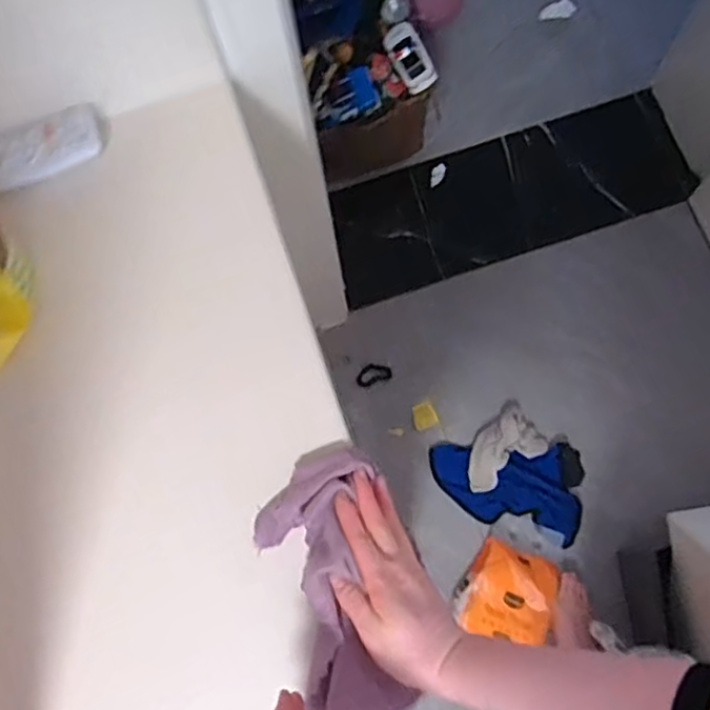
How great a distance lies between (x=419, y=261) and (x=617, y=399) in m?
0.525

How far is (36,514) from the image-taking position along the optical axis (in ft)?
2.007

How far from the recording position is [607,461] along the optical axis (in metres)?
1.377

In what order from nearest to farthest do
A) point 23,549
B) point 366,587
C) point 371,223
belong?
point 366,587, point 23,549, point 371,223

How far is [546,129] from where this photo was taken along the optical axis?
1.533m

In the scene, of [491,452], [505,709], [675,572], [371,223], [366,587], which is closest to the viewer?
[505,709]

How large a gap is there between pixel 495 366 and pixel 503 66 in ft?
2.648

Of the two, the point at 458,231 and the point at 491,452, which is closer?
the point at 491,452

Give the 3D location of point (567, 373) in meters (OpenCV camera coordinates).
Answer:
(0.456, 0.041, 1.448)

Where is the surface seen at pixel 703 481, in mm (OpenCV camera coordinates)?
(685, 248, 1315)

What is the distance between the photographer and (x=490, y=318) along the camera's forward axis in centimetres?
148.2

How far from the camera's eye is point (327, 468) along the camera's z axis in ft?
1.808

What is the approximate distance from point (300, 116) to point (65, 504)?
0.478 metres

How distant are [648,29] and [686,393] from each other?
0.816 meters

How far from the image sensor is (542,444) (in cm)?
135.3

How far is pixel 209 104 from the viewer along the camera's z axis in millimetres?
673

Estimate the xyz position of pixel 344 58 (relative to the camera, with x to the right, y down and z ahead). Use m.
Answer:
(-0.019, -0.602, 1.410)

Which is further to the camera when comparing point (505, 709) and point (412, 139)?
point (412, 139)

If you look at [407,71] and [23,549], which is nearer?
[23,549]

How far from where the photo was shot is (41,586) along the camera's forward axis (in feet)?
1.963

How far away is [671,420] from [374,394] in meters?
0.612

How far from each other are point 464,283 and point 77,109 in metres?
0.979

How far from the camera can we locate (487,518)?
134.8 cm
